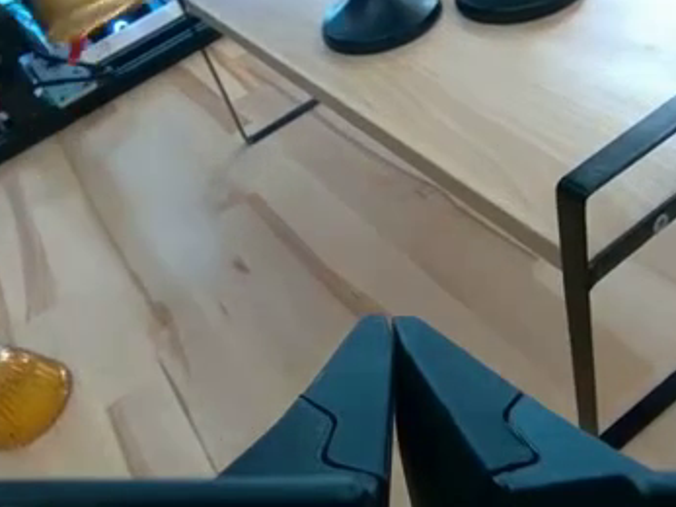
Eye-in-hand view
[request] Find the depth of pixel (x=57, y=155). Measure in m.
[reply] Around 0.681 m.
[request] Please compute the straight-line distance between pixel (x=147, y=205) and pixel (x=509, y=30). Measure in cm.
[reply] Around 36.6 cm.
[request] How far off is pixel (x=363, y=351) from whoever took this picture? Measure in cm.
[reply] Around 8.9 cm.
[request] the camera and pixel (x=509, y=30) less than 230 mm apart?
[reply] No.
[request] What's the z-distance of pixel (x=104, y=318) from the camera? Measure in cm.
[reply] Around 47.8 cm.
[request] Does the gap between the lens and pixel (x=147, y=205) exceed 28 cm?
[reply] Yes.
